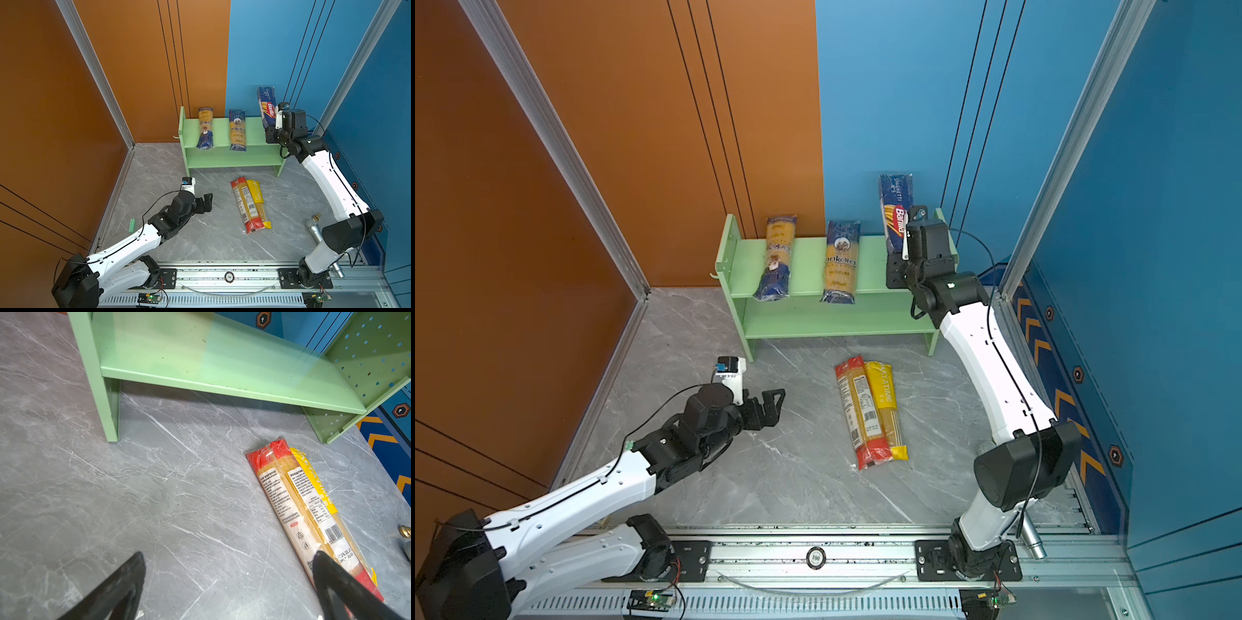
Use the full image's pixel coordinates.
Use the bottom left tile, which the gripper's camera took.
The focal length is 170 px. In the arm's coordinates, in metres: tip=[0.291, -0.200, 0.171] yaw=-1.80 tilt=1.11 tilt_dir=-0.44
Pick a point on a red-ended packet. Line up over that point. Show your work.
Red-ended packet: pixel (280, 493)
Going straight down, the gripper lands at: (177, 578)
Error right in the picture ≈ 0.153 m
Error up in the picture ≈ 0.119 m
Picture right, in the arm's axes = (cos(yaw), sin(yaw)) = (cos(-1.80), sin(-1.80)) = (-0.227, -0.974)
Picture up, in the arm's axes = (-sin(yaw), cos(yaw)) = (0.974, -0.227)
Move = error right × picture right + error up × picture up = 0.153 × (-0.227, -0.974) + 0.119 × (0.974, -0.227) = (0.081, -0.176) m
Target = tip + move = (0.291, -0.200) + (0.081, -0.176) = (0.372, -0.376) m
Length of the move = √(0.081² + (-0.176)²) = 0.194 m
Lined up before moving (within 0.02 m)? 0.194 ≥ 0.02, so no
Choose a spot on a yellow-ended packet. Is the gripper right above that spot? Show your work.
Yellow-ended packet: pixel (309, 485)
Going straight down, the gripper lands at: (177, 578)
Error right in the picture ≈ 0.200 m
Error up in the picture ≈ 0.131 m
Picture right, in the arm's axes = (cos(yaw), sin(yaw)) = (cos(-1.80), sin(-1.80)) = (-0.227, -0.974)
Picture up, in the arm's axes = (-sin(yaw), cos(yaw)) = (0.974, -0.227)
Move = error right × picture right + error up × picture up = 0.200 × (-0.227, -0.974) + 0.131 × (0.974, -0.227) = (0.082, -0.225) m
Target = tip + move = (0.291, -0.200) + (0.082, -0.225) = (0.373, -0.425) m
Length of the move = √(0.082² + (-0.225)²) = 0.239 m
Lined up (within 0.02 m)? 0.239 ≥ 0.02, so no
